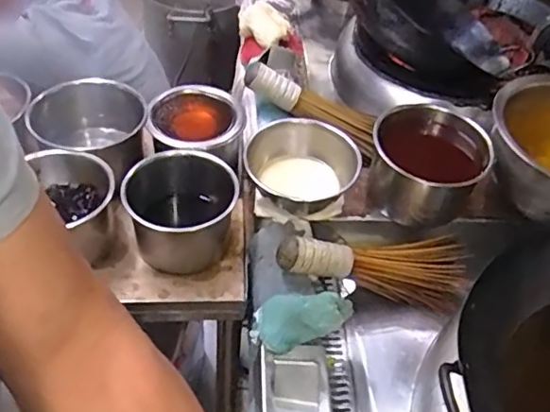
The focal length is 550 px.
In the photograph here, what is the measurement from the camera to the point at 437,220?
0.897m

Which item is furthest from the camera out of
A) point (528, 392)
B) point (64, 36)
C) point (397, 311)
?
point (64, 36)

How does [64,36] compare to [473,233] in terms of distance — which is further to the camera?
[64,36]

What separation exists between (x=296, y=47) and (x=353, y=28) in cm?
12.7

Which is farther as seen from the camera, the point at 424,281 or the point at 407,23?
the point at 407,23

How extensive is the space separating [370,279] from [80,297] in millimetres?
528

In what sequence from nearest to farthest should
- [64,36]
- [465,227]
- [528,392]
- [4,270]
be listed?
[4,270], [528,392], [465,227], [64,36]

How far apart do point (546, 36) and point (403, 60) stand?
1.278 ft

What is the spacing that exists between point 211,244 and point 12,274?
1.627ft

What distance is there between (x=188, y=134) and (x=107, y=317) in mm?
562

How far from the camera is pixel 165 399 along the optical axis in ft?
1.212

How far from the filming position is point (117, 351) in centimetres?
35.9

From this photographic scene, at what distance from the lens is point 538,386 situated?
71.5 cm

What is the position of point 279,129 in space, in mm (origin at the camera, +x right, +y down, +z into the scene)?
(7, -120, 876)

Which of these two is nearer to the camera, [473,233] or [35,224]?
[35,224]

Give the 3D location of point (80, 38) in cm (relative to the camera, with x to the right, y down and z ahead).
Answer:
(-36.7, -31.7, 104.8)

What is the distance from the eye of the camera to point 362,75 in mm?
1151

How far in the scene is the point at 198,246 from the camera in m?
0.791

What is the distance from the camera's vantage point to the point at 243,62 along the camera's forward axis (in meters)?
1.189

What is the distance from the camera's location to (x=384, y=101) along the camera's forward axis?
1106 millimetres

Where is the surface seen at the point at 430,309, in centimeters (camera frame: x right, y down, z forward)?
(22.8, 15.2, 81.4)

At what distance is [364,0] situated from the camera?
3.318 feet

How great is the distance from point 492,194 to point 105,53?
0.748 metres
